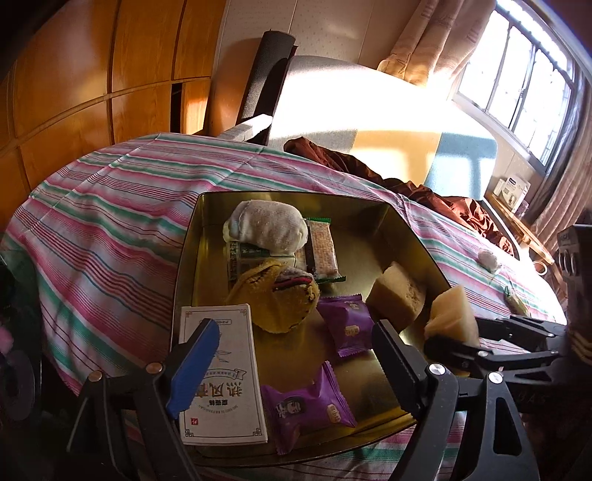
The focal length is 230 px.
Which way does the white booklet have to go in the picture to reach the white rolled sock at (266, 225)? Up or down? up
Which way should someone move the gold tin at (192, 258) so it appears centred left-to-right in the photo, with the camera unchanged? right
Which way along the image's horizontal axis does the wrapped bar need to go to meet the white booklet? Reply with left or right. left
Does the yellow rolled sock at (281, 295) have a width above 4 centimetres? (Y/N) Y
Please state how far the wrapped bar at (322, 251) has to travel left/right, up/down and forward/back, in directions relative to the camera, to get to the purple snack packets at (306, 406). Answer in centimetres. left: 2.4 centimetres, down: 10.6 centimetres and back: 13.8 centimetres
